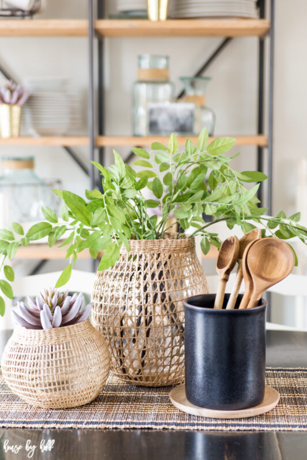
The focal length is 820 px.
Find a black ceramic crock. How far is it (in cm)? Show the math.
Location: (224, 353)
Endpoints: (213, 294), (230, 410)
Span in the image = sqrt((230 - 213)**2 + (410 - 294)**2) = 117 px
Physical span ~ 18.4 cm
Depth = focal length * physical span / span in the image = 820 * 18.4 / 117 = 129.0 cm
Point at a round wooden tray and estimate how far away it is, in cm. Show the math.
Location: (213, 413)
Endpoints: (171, 402), (275, 405)
Span in the image = sqrt((275 - 171)**2 + (405 - 402)**2) = 104 px
Physical span ~ 16.8 cm
Depth = focal length * physical span / span in the image = 820 * 16.8 / 104 = 132.5 cm
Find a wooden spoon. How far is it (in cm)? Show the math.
Location: (239, 271)
Endpoints: (228, 309), (254, 228)
Span in the image = sqrt((254 - 228)**2 + (309 - 228)**2) = 85 px
Physical span ~ 14.2 cm
Depth = focal length * physical span / span in the image = 820 * 14.2 / 85 = 137.0 cm
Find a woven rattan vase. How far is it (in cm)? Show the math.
Location: (148, 309)
Endpoints: (135, 383), (159, 240)
Span in the image = sqrt((159 - 135)**2 + (383 - 240)**2) = 145 px
Physical span ~ 24.9 cm
Depth = focal length * physical span / span in the image = 820 * 24.9 / 145 = 140.8 cm
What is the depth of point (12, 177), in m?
3.250
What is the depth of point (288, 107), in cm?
346.3
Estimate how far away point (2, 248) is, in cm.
138.6
